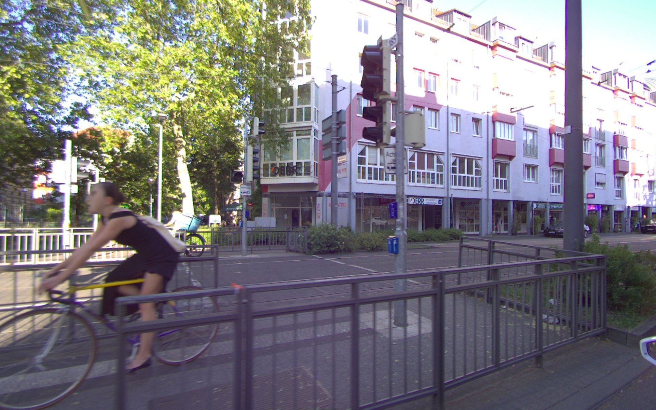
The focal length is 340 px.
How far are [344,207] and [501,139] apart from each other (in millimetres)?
16467

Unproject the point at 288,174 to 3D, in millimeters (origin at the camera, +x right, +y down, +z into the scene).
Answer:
(-2590, -1957, 20900)

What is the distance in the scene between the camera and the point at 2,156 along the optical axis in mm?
22163

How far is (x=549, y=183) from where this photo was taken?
33.9 m

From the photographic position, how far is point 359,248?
12.9 meters

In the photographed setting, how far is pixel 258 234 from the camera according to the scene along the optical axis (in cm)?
1791

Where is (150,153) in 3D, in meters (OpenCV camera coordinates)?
(-16.13, -4.63, 30.10)

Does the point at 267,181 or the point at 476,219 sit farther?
the point at 476,219

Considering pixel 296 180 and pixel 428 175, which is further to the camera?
pixel 428 175

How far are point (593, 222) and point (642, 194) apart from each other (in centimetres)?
1232

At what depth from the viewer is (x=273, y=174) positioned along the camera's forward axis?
21093mm

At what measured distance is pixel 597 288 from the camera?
4839mm

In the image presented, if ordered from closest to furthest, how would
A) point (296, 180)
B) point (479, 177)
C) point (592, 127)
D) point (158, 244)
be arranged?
1. point (158, 244)
2. point (296, 180)
3. point (479, 177)
4. point (592, 127)

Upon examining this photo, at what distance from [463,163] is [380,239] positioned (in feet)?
55.9

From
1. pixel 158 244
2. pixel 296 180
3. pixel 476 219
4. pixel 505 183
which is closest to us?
pixel 158 244

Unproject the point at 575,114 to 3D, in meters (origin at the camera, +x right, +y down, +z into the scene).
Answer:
(3.92, -1.43, 5.40)

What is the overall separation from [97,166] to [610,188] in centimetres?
5042

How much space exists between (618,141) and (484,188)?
23571 mm

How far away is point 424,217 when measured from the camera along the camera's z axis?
3430 cm

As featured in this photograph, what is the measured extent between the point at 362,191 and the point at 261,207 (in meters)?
7.35

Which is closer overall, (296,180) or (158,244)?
(158,244)

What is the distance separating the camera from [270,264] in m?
9.01

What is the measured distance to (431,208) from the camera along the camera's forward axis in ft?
110
